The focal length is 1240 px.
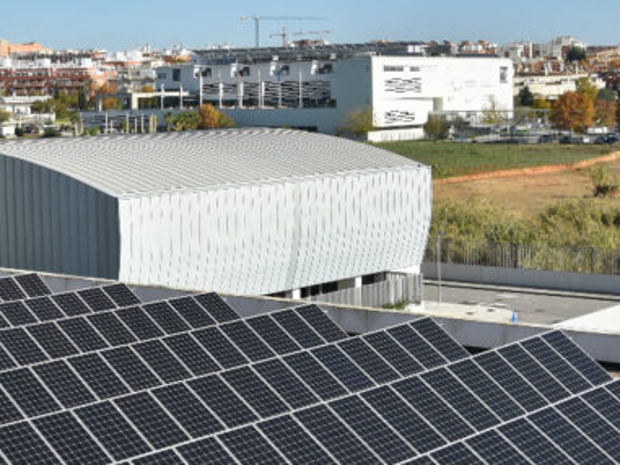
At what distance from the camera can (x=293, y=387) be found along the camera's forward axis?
15429 mm

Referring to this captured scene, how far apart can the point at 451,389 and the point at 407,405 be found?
975 mm

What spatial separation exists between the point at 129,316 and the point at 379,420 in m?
6.92

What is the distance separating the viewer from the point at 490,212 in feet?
207

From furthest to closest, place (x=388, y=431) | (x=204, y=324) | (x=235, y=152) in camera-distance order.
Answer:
(x=235, y=152)
(x=204, y=324)
(x=388, y=431)

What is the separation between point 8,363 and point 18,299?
4715 millimetres

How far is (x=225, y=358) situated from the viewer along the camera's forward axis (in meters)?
17.1

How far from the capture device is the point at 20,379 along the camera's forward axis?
15137 millimetres

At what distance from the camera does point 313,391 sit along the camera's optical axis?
15.4 meters

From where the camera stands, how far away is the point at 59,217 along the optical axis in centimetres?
3371

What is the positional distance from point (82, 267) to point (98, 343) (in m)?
15.6

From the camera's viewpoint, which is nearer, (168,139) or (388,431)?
(388,431)

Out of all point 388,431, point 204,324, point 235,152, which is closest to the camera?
point 388,431

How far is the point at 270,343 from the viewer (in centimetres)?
1796

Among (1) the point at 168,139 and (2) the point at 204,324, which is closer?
(2) the point at 204,324

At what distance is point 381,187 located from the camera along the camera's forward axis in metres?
42.5

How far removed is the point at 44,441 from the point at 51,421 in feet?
1.61

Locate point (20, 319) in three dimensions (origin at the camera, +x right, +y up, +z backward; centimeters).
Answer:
(-466, -140, -1983)

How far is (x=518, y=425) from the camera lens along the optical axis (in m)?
13.3

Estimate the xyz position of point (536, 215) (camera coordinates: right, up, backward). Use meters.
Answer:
(12.33, 0.93, -67.96)

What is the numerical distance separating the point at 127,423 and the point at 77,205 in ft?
67.0

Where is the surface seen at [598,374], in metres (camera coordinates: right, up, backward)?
(3.84, -1.90, -16.67)
